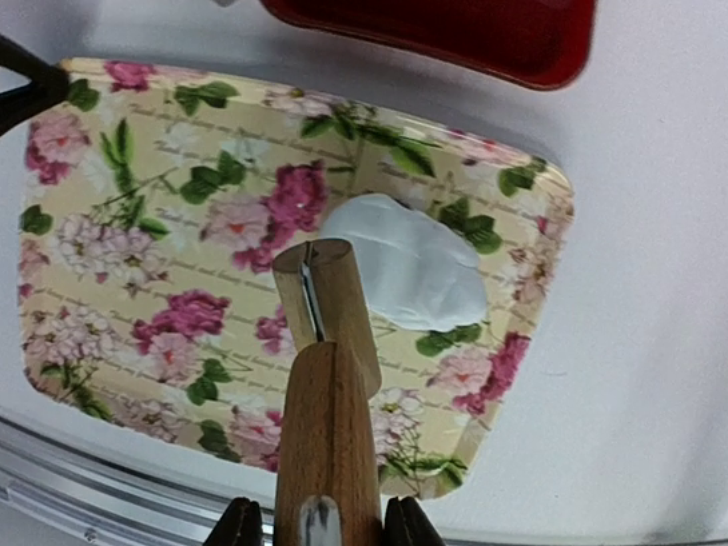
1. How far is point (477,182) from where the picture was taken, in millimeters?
228
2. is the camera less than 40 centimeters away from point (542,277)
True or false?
True
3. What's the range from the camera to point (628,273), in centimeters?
24.5
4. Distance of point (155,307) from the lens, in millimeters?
243
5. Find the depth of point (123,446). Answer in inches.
10.8
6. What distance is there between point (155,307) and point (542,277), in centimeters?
21.5
